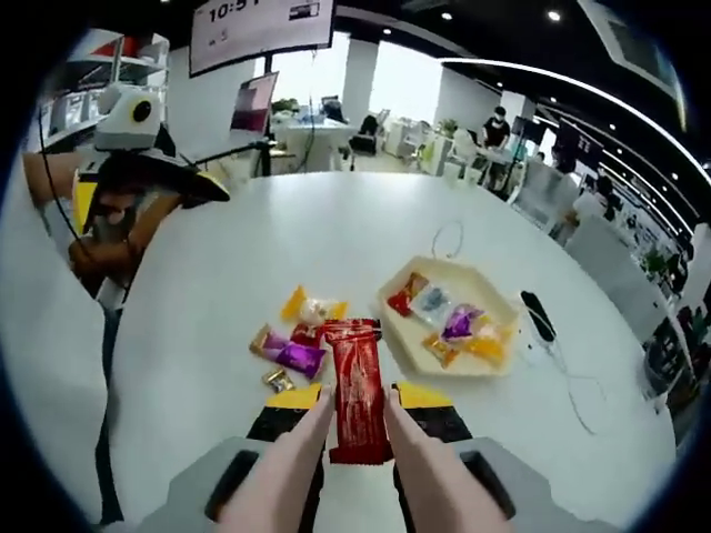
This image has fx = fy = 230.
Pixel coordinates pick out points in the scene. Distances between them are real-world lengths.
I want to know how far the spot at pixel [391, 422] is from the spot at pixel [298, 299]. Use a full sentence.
Measured point to point, the spot at pixel [391, 422] and the spot at pixel [298, 299] are 9.0 inches apart.
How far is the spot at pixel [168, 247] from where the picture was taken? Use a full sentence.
The range from the camera to the spot at pixel [168, 247] is 13.6 inches.
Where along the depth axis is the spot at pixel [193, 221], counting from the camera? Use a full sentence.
The image puts the spot at pixel [193, 221] at a depth of 16.6 inches.
